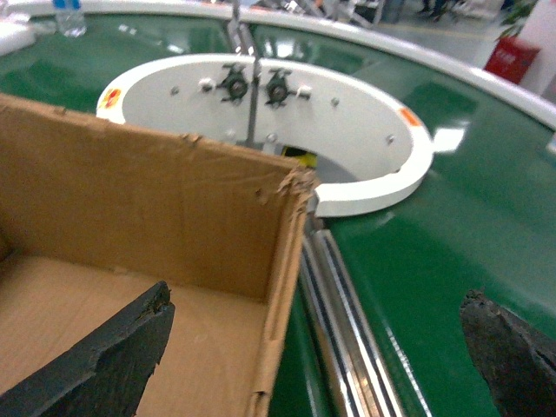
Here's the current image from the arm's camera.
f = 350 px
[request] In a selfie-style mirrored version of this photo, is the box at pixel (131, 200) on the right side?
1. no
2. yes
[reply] 2
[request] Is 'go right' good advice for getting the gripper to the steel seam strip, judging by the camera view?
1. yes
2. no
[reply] 1
